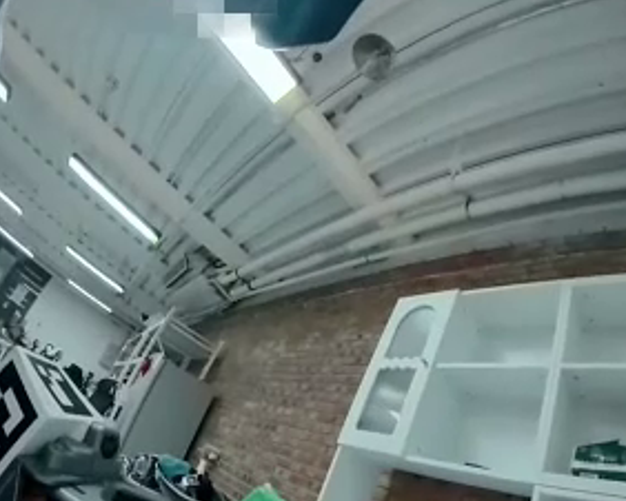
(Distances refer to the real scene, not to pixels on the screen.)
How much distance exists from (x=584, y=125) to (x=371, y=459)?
75.99 inches

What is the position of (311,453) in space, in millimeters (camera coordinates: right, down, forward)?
(-72, 1052, 1624)

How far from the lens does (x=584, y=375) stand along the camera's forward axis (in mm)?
639

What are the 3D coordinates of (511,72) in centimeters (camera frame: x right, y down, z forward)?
(88.3, -97.1, 150.9)

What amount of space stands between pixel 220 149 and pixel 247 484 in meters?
2.580

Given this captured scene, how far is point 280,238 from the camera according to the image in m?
3.601

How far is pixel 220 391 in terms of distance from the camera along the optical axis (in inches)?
121.12

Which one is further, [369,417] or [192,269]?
[192,269]

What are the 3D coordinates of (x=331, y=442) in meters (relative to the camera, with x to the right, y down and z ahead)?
(0.041, 0.965, 1.574)

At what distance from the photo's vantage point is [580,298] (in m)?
0.854

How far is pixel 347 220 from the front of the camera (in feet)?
7.458

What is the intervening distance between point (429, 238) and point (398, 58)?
1.041m

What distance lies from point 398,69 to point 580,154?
109.9 cm

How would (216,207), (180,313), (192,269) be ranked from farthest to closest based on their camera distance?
(180,313) → (192,269) → (216,207)

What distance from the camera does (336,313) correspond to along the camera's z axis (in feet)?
8.282

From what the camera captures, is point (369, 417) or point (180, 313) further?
point (180, 313)

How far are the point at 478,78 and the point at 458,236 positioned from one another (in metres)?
0.868

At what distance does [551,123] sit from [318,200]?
1.846 m

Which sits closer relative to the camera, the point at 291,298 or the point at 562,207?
the point at 562,207

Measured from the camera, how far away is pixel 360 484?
3.506 feet

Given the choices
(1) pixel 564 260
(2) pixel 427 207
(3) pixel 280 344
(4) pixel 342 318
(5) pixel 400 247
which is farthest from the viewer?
(3) pixel 280 344

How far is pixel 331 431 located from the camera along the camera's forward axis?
5.351 feet

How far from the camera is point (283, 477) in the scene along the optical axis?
5.404 ft
